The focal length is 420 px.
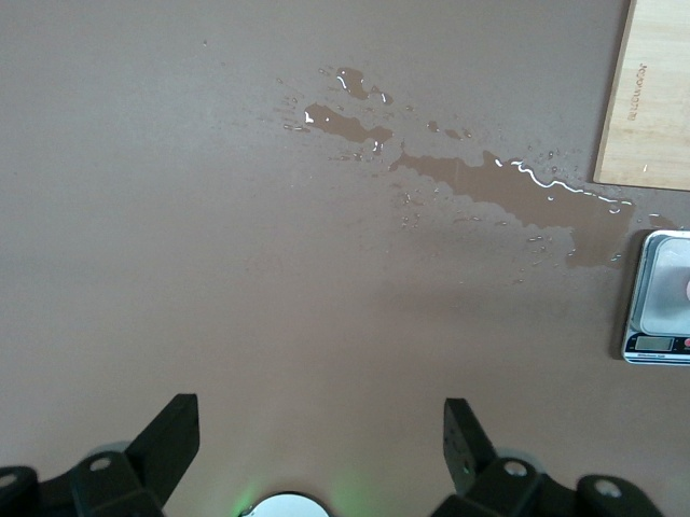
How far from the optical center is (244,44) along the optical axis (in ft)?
1.786

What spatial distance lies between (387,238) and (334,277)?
96 mm

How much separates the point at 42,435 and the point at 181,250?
1.308ft

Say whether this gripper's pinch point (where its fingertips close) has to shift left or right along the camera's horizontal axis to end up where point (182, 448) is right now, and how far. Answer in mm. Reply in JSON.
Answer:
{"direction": "left", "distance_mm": 45}

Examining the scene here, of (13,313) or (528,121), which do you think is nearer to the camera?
(528,121)

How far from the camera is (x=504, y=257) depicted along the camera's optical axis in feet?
1.999

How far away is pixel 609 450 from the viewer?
0.682m

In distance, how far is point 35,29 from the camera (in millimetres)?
540

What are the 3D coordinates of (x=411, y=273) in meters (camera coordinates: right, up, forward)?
(0.092, -0.015, 0.614)

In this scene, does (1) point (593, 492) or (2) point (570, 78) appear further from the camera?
(2) point (570, 78)

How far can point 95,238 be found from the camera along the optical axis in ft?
1.974

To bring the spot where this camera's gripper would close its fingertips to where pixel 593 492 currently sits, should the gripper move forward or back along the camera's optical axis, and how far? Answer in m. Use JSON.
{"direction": "back", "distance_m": 0.070}

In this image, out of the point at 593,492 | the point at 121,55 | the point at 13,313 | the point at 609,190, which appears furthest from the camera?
the point at 13,313

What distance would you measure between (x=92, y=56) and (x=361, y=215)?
415mm

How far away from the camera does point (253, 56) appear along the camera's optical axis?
54.7 centimetres

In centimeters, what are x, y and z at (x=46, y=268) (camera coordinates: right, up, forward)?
(-44.5, -0.8, 61.1)

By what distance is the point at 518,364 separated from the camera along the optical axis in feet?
2.124

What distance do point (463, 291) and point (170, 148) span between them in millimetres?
464

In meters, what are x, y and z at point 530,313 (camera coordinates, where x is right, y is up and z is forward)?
(0.276, -0.077, 0.629)

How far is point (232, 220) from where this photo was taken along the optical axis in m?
0.596

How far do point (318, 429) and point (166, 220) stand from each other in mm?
399

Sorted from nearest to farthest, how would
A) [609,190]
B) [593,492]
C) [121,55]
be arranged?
[593,492], [121,55], [609,190]

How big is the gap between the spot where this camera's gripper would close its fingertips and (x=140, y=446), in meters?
0.069

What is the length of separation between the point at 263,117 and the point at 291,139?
47 millimetres

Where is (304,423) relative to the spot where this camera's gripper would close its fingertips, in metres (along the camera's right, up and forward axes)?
(-0.060, -0.196, 0.505)

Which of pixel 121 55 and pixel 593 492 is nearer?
pixel 593 492

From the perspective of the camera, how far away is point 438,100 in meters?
0.560
